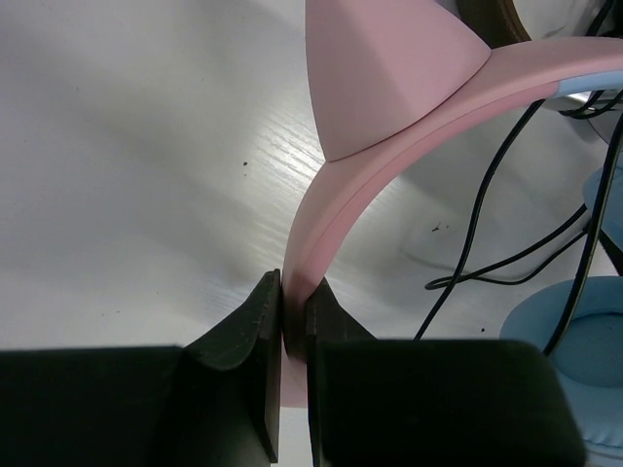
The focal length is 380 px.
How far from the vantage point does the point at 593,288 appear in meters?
0.17

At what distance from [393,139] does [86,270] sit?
17.2cm

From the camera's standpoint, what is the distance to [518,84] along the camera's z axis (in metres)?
0.09

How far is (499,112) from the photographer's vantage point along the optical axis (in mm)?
89

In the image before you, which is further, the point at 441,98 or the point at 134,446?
the point at 441,98

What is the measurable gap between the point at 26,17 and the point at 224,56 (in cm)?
7.9

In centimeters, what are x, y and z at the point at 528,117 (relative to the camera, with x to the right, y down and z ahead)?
(13.0, -7.1, 23.1)

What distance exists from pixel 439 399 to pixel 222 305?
0.654 ft

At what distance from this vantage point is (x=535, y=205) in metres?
0.26

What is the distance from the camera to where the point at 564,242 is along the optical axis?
0.28 meters

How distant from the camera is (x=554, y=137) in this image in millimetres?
249

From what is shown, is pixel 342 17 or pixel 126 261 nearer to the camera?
pixel 342 17

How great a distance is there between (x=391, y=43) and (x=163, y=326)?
187 mm

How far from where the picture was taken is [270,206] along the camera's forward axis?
0.685 feet

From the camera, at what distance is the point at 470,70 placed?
0.295 feet

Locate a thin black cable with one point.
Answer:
(473, 224)

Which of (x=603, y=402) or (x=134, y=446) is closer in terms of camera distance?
(x=134, y=446)

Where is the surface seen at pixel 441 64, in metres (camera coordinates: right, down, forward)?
(0.030, -0.040, 0.089)
